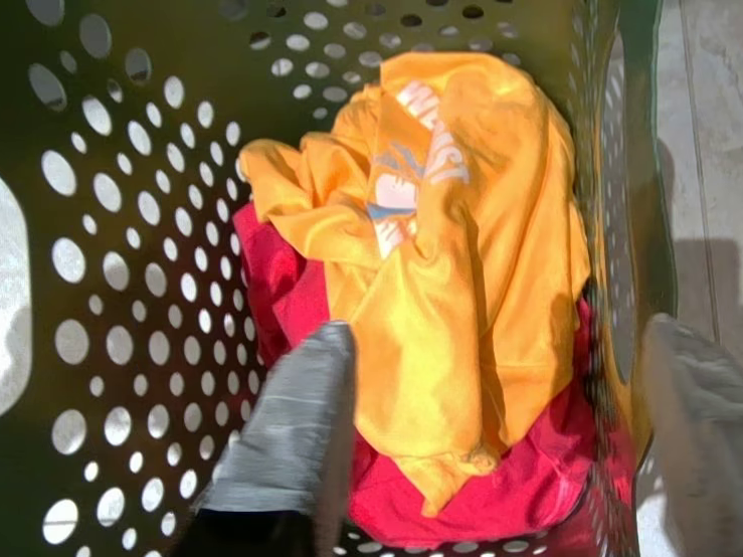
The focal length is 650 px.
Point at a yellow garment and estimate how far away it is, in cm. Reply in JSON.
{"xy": [449, 252], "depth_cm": 35.3}
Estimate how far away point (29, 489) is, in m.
0.208
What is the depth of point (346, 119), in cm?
42.9
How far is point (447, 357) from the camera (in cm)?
35.2
